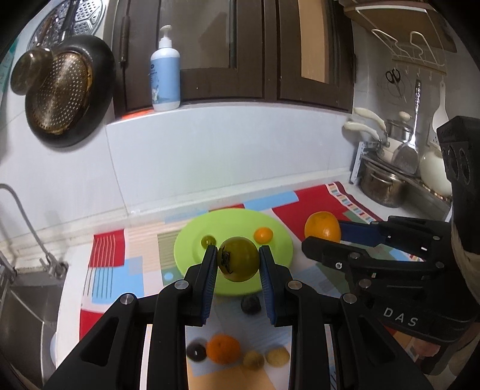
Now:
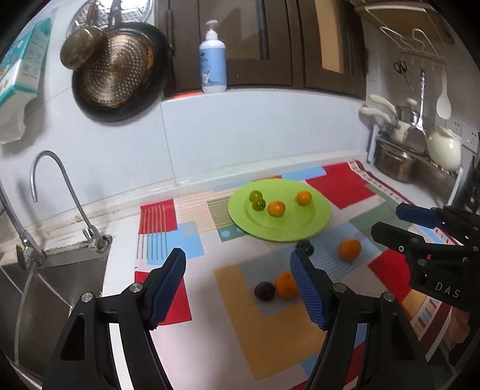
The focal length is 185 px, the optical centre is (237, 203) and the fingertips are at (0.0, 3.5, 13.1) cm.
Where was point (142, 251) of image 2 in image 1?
[89, 287]
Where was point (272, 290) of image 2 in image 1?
[202, 354]
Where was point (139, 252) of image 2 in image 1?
[85, 288]
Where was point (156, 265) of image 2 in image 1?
[99, 304]
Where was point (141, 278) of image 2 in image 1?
[85, 318]
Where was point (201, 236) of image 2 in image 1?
[144, 276]
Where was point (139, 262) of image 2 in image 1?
[85, 299]
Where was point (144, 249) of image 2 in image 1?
[90, 285]
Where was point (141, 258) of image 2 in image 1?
[86, 295]
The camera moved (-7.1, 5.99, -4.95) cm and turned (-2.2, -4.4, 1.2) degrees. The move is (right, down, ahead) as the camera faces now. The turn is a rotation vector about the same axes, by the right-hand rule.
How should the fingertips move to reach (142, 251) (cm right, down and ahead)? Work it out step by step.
In image 1: (89, 287)
Lens distortion: too large to triangulate
Estimated depth: about 30.2 cm
Right of the camera: about -17.7 cm
Down from the camera: about 8.8 cm
From the fingertips = (right, down, depth) - fingertips = (-17.7, 8.8, 30.2) - (0.0, 3.5, 13.1) = (-17.7, 5.3, 17.1) cm
Between the fingers? no
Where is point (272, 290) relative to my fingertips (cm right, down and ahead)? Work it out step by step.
In image 1: (202, 354)
Lens distortion: too large to triangulate
Estimated depth: about 22.3 cm
Right of the camera: about 4.6 cm
Down from the camera: about 11.5 cm
From the fingertips = (right, down, depth) - fingertips = (4.6, 11.5, 22.3) - (0.0, 3.5, 13.1) = (4.6, 8.0, 9.2) cm
Between the fingers? no
